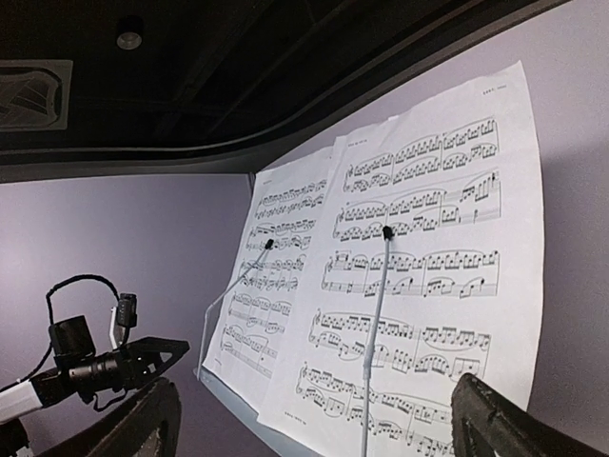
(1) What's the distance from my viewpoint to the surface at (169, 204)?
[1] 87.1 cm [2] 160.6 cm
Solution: 1
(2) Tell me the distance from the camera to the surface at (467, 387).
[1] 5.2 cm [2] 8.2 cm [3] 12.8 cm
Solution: 2
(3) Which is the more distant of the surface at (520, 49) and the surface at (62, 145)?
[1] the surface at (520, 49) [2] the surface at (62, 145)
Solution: 2
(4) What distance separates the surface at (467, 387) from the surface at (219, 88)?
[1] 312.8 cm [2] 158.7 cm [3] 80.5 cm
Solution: 1
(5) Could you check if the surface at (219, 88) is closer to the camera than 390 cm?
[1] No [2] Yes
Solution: 2
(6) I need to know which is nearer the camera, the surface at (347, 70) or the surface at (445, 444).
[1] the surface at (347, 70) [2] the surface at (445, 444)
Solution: 2
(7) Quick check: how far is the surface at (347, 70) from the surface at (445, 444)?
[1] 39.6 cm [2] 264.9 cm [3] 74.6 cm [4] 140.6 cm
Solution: 2
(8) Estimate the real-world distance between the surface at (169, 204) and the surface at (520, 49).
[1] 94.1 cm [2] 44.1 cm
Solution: 1
